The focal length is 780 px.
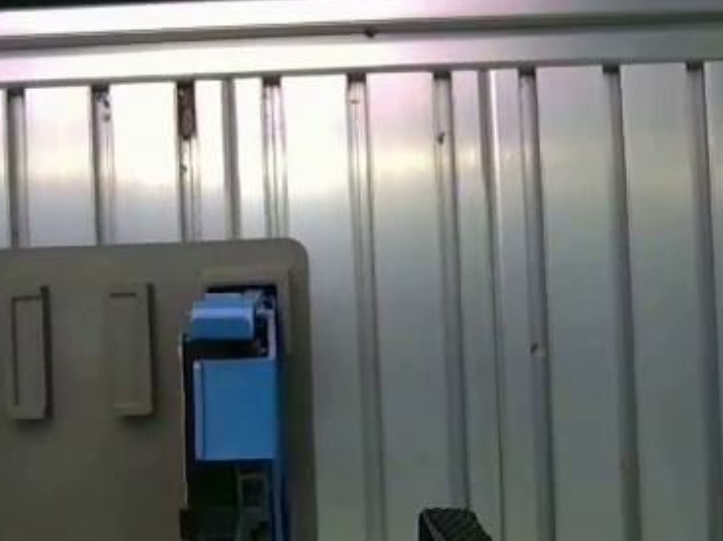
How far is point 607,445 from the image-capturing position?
37.7cm

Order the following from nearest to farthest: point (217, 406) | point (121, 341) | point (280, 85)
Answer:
point (217, 406)
point (121, 341)
point (280, 85)

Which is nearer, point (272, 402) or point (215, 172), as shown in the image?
point (272, 402)

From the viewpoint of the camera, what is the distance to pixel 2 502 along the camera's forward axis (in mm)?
340

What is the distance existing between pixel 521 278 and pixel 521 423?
6.8cm

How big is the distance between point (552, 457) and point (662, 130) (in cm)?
16.1

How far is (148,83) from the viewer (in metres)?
0.353

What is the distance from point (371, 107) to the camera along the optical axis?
364 millimetres

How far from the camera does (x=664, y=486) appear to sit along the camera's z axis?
38.0 centimetres

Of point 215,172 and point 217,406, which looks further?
point 215,172

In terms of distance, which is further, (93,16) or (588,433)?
(588,433)

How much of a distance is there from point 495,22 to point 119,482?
274 mm

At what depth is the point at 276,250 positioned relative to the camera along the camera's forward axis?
35.3 cm

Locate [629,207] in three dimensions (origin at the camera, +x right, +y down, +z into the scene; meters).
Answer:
(0.124, -0.030, 0.376)

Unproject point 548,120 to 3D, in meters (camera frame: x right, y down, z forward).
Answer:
(0.087, -0.070, 0.372)

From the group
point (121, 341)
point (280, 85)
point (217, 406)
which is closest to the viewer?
point (217, 406)

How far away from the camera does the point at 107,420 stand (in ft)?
1.127

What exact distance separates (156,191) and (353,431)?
14.3 centimetres

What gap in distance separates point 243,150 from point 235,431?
186mm

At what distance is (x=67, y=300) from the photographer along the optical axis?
341 millimetres

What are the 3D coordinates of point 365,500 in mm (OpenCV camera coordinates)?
(1, 106, 365)

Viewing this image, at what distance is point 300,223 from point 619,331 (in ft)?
0.514

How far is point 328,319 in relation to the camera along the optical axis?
36.1cm
